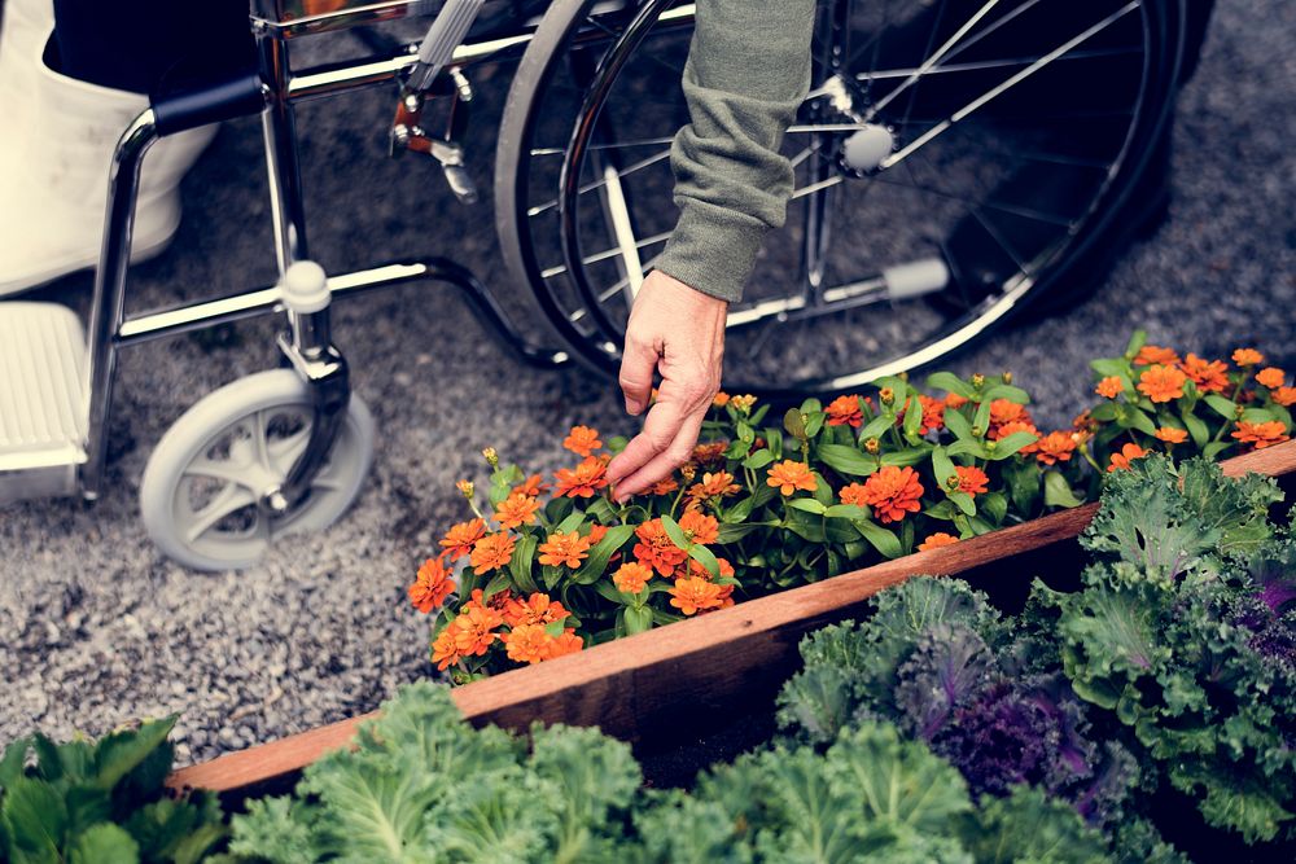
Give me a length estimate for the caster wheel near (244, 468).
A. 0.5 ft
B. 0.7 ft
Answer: B
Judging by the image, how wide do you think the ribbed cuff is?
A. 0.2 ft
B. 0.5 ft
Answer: A
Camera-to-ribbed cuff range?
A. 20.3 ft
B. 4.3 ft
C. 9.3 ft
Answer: B
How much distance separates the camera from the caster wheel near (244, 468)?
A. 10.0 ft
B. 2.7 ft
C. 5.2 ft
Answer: C
